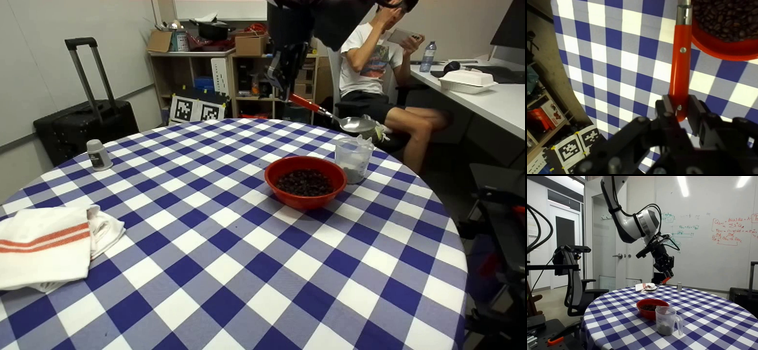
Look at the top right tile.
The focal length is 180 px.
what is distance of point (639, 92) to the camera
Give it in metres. 0.441 metres
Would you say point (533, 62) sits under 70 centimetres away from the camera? no
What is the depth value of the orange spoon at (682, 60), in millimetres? 153 millimetres
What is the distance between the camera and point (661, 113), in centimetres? 13.2 centimetres
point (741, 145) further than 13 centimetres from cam no
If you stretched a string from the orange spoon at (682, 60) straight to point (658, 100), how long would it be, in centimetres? 4.1 centimetres
